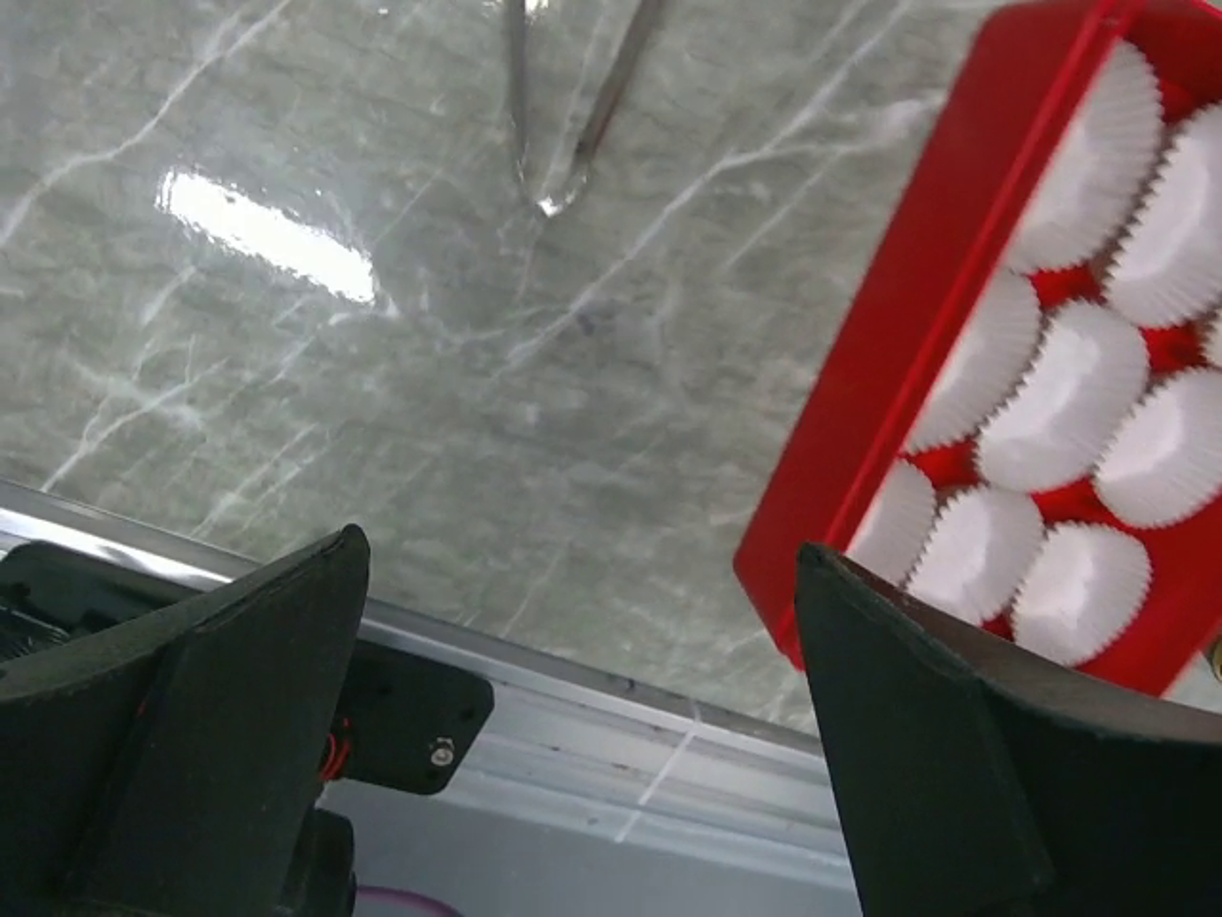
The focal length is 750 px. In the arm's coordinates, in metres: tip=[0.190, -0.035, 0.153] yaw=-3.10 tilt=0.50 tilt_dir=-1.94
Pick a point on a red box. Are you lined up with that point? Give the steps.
Red box: pixel (1037, 56)
Where the gripper would land: (512, 351)
Error right in the image ≈ 0.161 m
Error up in the image ≈ 0.099 m
Image right, in the arm's axes = (cos(yaw), sin(yaw)) = (cos(-3.10), sin(-3.10)) = (-0.999, -0.042)
Image up, in the arm's axes = (-sin(yaw), cos(yaw)) = (0.042, -0.999)
Move = error right * image right + error up * image up = 0.161 * (-0.999, -0.042) + 0.099 * (0.042, -0.999) = (-0.157, -0.106) m
New position = tip + move = (0.190, -0.035) + (-0.157, -0.106) = (0.033, -0.141) m
Distance to move = sqrt((-0.157)^2 + (-0.106)^2) = 0.189 m
Lined up (within 0.02 m)? 0.189 >= 0.02, so no
